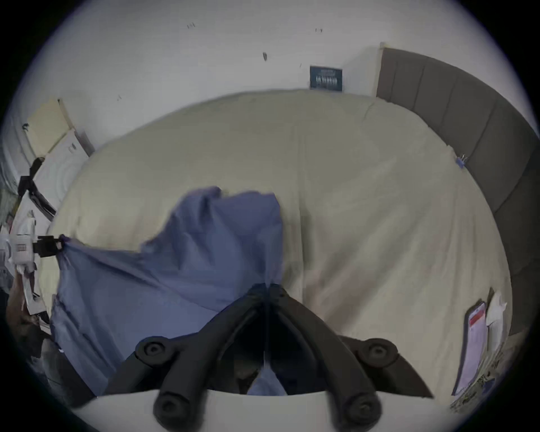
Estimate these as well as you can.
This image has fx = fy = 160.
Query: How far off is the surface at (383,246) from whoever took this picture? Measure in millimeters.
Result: The surface at (383,246) sits about 152 mm away.
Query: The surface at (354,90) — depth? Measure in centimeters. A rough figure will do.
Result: Roughly 62 cm from the viewpoint.
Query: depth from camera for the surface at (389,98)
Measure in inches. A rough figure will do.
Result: Roughly 18 in.
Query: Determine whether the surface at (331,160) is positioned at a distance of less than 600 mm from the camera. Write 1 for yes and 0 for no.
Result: 1
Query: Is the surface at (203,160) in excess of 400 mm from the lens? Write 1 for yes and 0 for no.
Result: 0
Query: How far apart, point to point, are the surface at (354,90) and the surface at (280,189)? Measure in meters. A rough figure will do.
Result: Best guess: 0.89 m.
